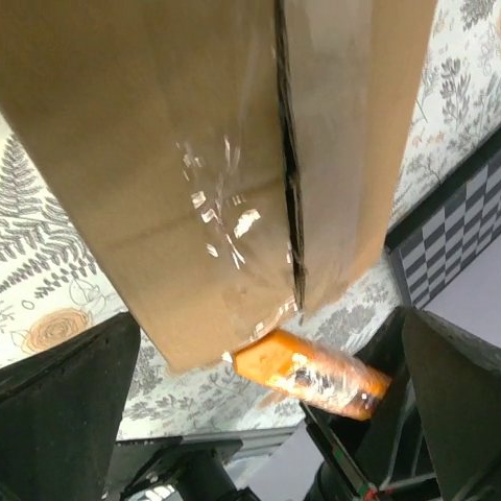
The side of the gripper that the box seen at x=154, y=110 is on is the left.
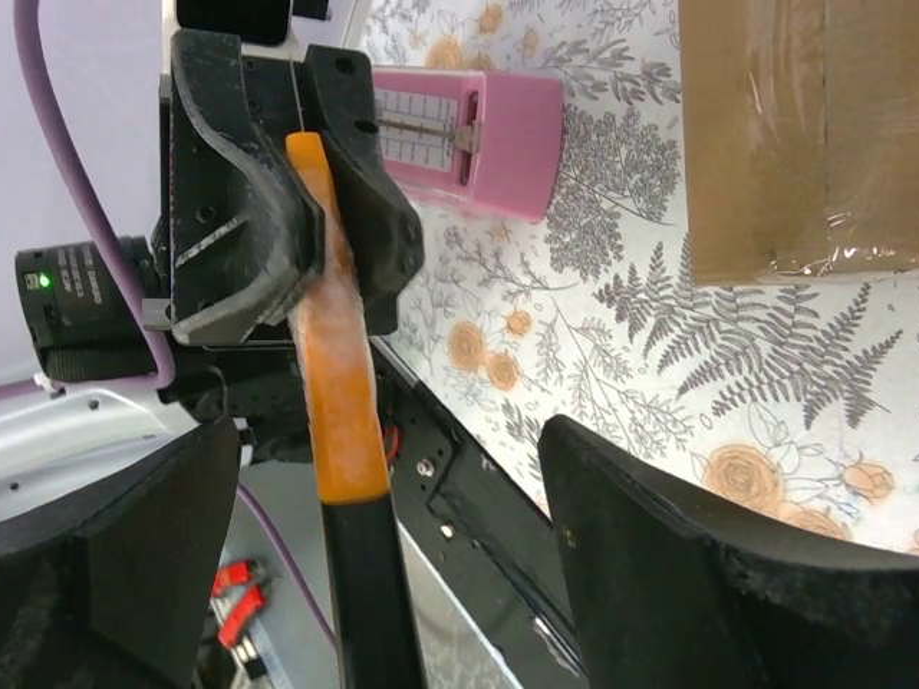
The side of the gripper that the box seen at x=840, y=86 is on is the right.
